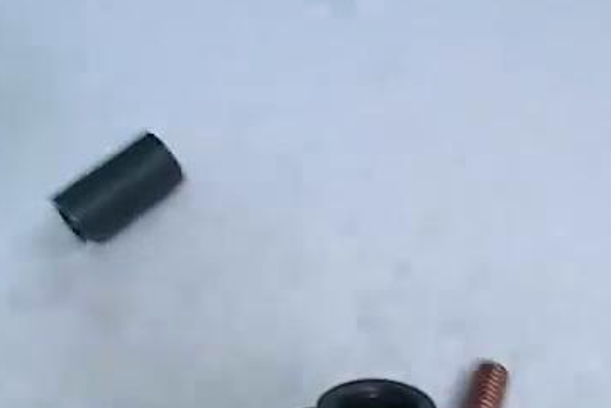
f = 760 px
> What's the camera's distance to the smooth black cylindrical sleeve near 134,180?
8 in, roughly.
